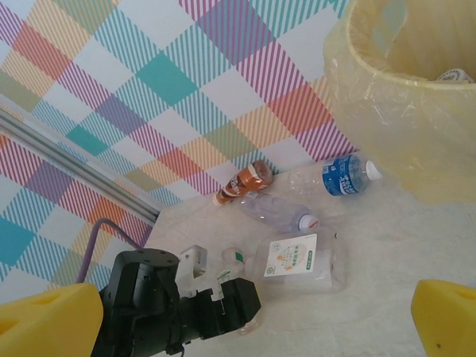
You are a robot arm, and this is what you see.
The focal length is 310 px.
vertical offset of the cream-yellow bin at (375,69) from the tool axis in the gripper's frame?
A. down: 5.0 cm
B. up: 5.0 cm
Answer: B.
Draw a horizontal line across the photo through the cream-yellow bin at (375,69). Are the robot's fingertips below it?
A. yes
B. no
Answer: A.
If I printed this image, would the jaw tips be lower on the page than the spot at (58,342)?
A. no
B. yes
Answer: A.
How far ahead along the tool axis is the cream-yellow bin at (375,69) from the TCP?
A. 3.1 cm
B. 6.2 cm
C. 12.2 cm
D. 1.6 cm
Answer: C.
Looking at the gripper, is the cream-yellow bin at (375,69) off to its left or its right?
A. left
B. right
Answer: B.
